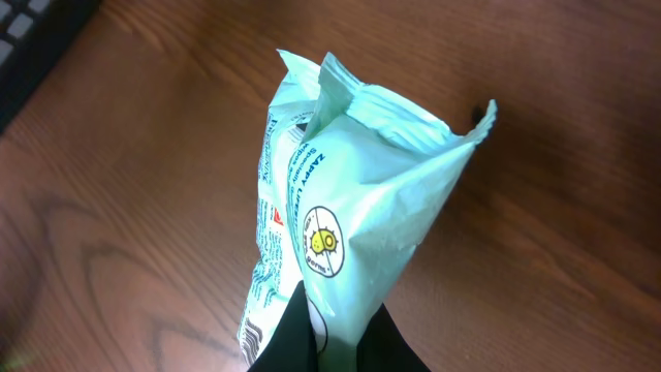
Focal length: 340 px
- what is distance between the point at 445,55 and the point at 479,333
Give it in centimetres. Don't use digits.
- Twenty-two centimetres.
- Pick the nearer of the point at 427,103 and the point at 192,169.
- The point at 427,103.
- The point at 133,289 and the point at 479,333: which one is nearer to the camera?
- The point at 479,333.
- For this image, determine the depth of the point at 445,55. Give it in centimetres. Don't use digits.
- Twenty-eight centimetres.
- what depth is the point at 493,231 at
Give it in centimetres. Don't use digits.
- Twenty-four centimetres.
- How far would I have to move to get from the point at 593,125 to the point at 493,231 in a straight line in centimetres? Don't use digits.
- Eleven centimetres.
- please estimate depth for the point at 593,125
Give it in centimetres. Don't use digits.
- Twenty-four centimetres.
